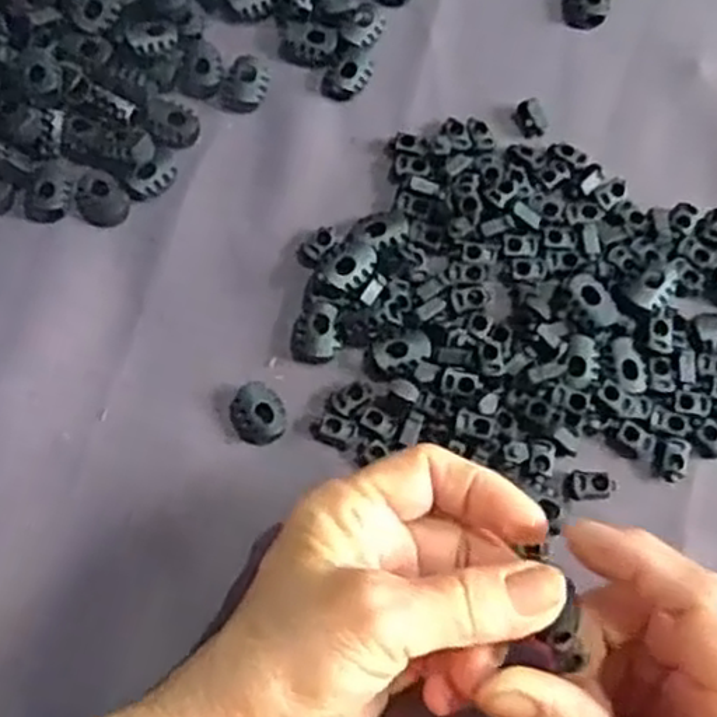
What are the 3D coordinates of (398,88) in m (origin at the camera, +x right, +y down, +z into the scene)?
(0.016, -0.111, 0.384)

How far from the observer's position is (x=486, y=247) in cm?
35.9

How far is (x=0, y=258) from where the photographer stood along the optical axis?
0.34 m

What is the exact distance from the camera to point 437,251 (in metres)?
0.35

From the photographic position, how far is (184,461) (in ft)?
1.06

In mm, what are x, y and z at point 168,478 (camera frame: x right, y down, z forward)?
(-67, 42, 319)

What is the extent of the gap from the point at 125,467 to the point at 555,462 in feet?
0.50

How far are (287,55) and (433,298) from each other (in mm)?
125

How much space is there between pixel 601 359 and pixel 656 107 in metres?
0.12

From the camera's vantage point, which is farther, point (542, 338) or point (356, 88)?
point (356, 88)

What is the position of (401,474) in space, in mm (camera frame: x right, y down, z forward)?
(12, 36, 288)

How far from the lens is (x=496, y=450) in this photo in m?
0.33

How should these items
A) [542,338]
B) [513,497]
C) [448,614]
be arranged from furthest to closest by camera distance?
1. [542,338]
2. [513,497]
3. [448,614]

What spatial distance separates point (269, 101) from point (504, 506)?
194 mm

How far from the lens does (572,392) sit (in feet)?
1.10

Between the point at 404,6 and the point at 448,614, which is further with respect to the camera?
the point at 404,6

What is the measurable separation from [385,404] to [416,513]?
0.06 meters

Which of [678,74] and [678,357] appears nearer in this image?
[678,357]

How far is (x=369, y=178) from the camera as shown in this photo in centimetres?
37.2

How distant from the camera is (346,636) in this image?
24.3 cm

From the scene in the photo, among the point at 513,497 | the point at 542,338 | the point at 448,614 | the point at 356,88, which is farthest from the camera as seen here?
the point at 356,88

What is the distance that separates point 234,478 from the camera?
12.78 inches

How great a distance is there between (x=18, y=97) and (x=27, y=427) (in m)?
0.13
